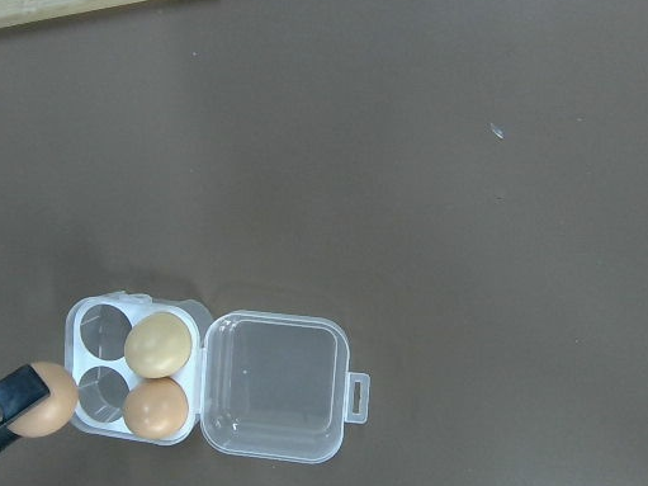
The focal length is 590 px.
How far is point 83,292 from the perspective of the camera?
1.513ft

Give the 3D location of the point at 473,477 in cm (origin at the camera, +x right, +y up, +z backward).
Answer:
(10.7, -16.8, -41.7)

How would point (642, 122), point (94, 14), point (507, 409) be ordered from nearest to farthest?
point (642, 122) < point (507, 409) < point (94, 14)

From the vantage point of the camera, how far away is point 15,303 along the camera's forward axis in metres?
0.474

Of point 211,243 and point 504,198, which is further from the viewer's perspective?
point 211,243

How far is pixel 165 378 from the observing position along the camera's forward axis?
16.27 inches

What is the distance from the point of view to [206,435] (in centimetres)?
42.1

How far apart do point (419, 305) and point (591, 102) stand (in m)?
0.175

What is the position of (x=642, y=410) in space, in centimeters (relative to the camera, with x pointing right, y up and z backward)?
(21.4, -11.3, -39.0)

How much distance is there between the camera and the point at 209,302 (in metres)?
0.442

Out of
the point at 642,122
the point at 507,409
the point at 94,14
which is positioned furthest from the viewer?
the point at 94,14

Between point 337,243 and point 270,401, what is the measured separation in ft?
0.425

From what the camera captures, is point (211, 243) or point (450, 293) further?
point (211, 243)

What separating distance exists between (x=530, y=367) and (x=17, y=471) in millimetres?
420

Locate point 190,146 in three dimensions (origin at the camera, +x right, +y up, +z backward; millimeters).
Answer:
(-98, 71, -432)

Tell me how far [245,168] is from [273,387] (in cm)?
16.3

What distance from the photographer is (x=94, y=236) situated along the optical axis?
45.5 centimetres

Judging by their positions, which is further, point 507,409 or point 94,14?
point 94,14

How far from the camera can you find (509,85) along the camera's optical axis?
385mm

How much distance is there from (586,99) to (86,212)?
1.203 feet

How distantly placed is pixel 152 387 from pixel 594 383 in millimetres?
301

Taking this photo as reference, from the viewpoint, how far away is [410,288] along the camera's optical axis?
412 mm

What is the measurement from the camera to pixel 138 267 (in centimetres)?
45.0
